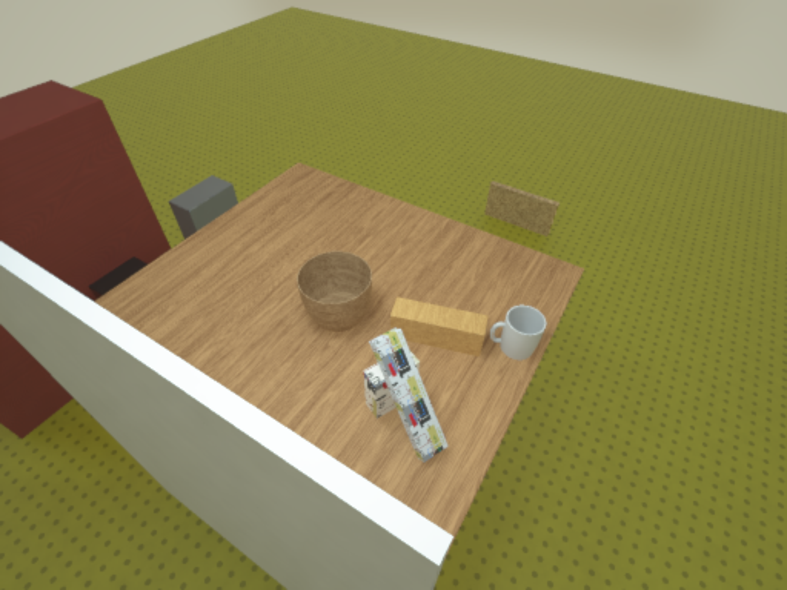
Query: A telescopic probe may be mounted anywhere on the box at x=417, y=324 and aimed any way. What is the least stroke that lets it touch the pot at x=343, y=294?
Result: About 2 inches
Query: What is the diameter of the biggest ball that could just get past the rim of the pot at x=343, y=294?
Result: About 6 inches
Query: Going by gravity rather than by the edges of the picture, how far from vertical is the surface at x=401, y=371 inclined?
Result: About 42 degrees
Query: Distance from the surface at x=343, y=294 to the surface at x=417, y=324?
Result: About 9 inches
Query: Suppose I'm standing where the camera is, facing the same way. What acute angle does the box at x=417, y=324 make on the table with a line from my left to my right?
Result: About 15 degrees
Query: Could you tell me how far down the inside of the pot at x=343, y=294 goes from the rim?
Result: About 5 inches
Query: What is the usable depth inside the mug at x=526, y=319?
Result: About 4 inches
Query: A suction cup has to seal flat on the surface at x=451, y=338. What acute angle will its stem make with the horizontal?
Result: About 0 degrees
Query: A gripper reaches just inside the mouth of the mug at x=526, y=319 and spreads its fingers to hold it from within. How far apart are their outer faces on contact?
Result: About 3 inches
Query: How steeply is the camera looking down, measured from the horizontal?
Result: About 47 degrees
